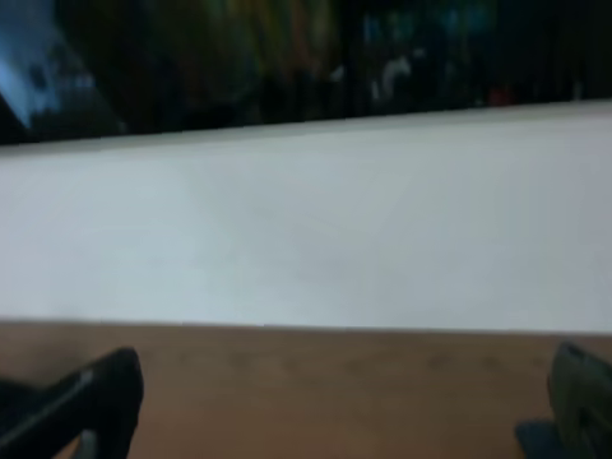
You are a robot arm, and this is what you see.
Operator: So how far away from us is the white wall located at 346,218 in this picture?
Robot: Roughly 68.6 cm.
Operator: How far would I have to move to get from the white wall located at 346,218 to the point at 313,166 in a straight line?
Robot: Roughly 10.2 cm.
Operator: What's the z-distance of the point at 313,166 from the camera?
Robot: Roughly 67.0 cm.
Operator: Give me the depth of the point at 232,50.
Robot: Roughly 73.1 cm.
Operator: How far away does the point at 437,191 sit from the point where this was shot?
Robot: Roughly 63.1 cm.
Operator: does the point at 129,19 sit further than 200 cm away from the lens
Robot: No.
